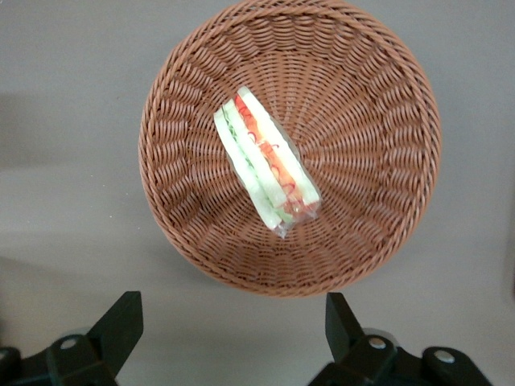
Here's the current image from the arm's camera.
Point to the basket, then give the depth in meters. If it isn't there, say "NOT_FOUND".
(x=378, y=233), 0.33 m

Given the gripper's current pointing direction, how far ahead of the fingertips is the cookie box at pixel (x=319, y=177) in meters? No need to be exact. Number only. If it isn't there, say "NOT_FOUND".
NOT_FOUND

